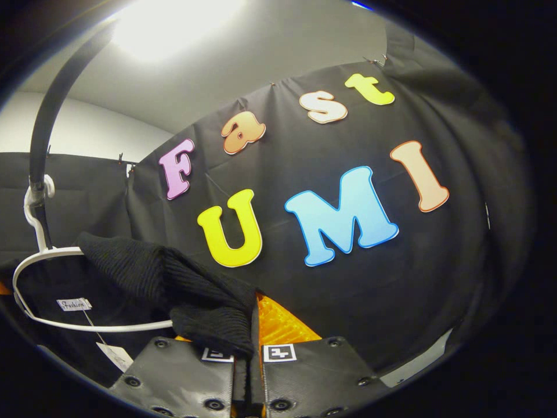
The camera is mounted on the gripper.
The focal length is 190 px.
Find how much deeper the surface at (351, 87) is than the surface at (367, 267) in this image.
about 11.7 cm

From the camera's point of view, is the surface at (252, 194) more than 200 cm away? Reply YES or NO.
NO

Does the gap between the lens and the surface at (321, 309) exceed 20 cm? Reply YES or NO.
YES

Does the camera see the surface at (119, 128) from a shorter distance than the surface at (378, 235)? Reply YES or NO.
NO

